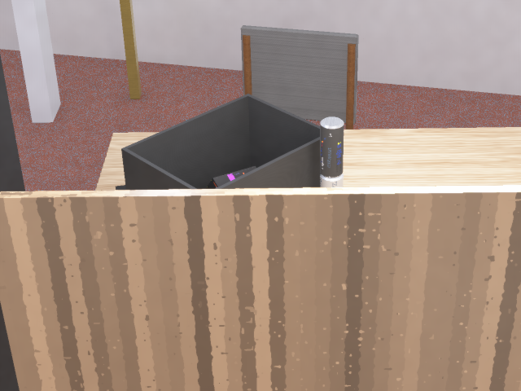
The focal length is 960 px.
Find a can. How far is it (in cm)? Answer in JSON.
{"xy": [331, 147], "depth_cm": 215.2}
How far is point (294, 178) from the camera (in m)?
2.240
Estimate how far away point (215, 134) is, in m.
2.426
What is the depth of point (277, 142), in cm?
244.0
